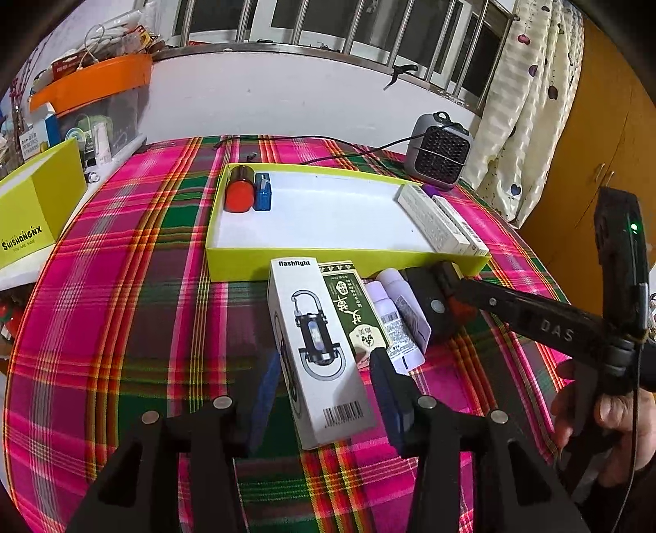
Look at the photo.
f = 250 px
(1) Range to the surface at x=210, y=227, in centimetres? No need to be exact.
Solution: The depth is 17 centimetres.
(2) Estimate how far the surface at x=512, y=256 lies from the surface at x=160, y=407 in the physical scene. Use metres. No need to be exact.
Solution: Straight line: 0.47 metres.
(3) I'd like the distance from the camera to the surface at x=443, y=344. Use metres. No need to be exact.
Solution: Roughly 0.19 metres.
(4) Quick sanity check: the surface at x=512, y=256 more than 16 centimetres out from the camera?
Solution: yes
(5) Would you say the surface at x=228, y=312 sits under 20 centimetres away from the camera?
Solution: yes
